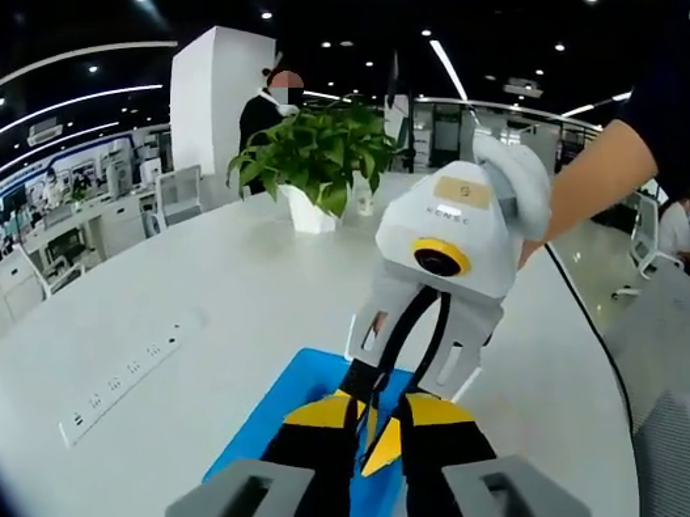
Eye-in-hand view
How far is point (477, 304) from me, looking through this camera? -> 0.143 m, roughly.
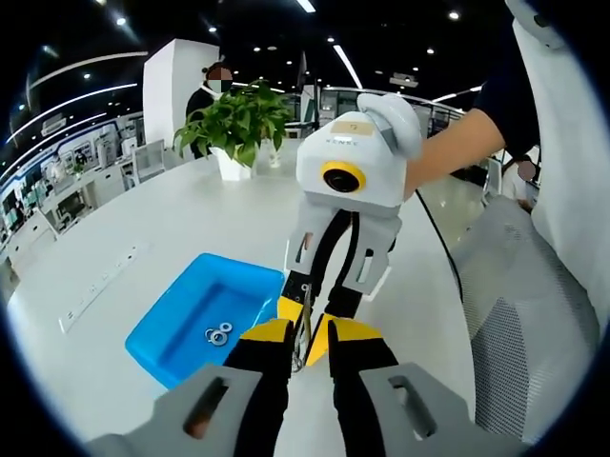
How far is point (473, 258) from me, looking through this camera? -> 0.268 m, roughly.
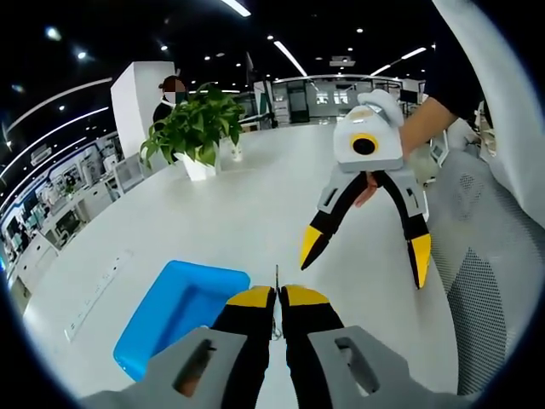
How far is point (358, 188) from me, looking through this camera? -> 0.205 m, roughly.
